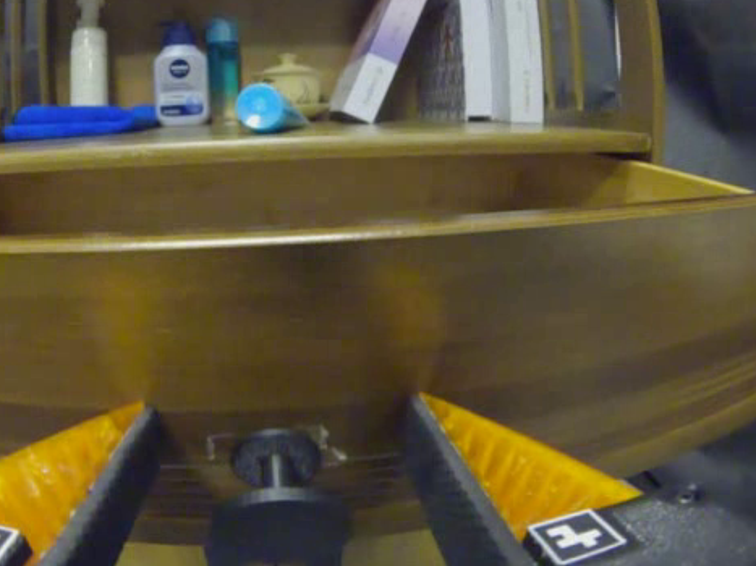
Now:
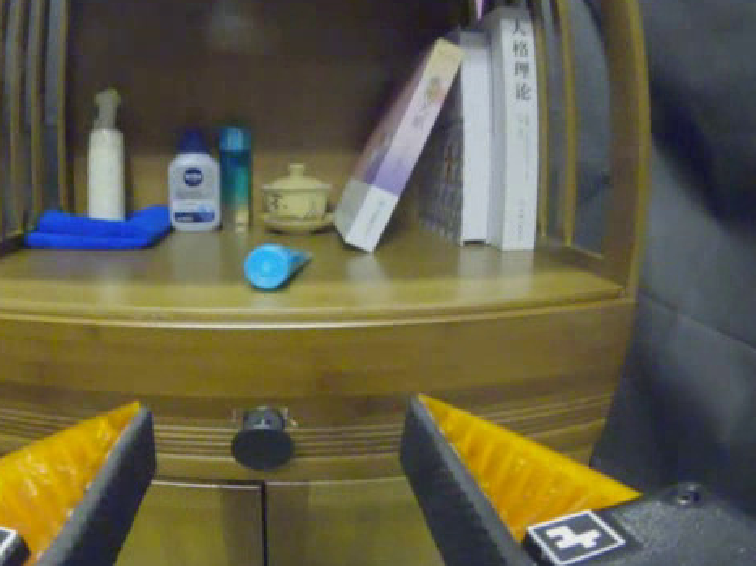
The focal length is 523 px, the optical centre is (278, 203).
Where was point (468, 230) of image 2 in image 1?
[472, 105]
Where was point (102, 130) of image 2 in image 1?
[85, 28]
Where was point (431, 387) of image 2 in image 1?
[449, 239]
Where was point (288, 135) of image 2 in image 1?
[277, 33]
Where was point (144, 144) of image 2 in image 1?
[129, 44]
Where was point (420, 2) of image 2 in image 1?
out of view
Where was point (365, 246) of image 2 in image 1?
[363, 116]
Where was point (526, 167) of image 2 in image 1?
[527, 39]
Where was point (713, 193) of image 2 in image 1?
[716, 104]
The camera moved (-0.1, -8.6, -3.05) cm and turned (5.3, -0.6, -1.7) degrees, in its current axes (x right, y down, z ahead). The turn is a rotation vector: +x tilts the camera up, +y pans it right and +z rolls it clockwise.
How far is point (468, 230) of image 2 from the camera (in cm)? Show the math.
Match in image 1: (472, 105)
Lens distortion: too large to triangulate
Depth by eye ≈ 50.0 cm
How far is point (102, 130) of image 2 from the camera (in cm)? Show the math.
Match in image 1: (85, 28)
Lens distortion: too large to triangulate
Depth by eye ≈ 63.2 cm
